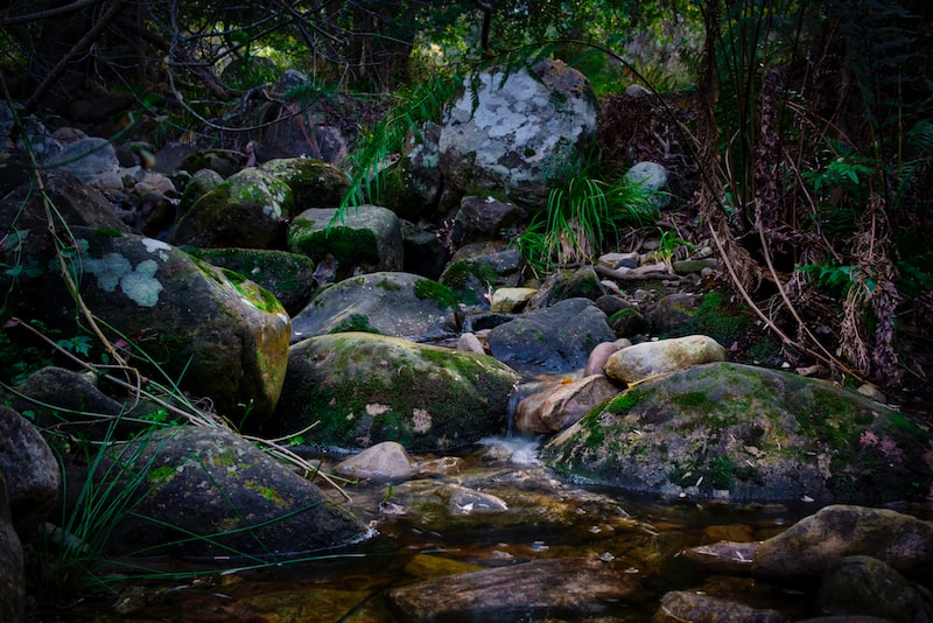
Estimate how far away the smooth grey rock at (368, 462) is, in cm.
342.6
